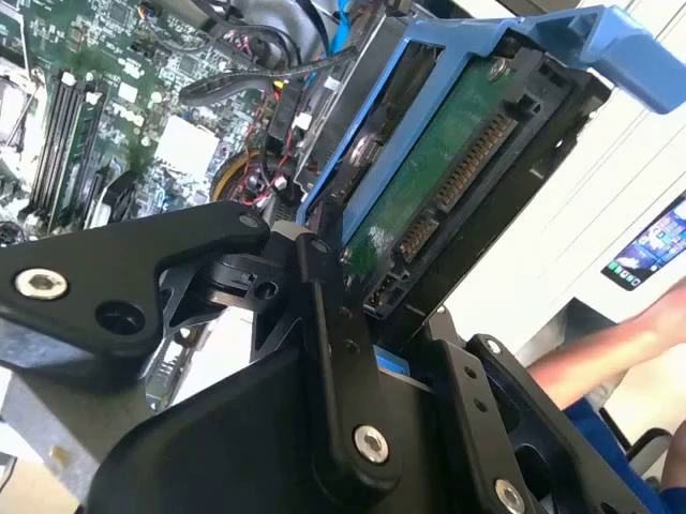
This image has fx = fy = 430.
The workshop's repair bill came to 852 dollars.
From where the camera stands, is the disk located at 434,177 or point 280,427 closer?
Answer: point 280,427
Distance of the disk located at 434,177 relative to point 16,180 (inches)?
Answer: 17.6
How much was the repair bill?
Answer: 852 dollars
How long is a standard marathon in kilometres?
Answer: About 42.2 kilometres
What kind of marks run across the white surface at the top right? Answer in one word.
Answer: Lines
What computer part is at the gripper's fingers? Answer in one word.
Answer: Drive
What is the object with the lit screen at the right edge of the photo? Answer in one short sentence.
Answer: It is a smartphone.
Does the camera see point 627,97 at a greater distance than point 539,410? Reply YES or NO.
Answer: YES
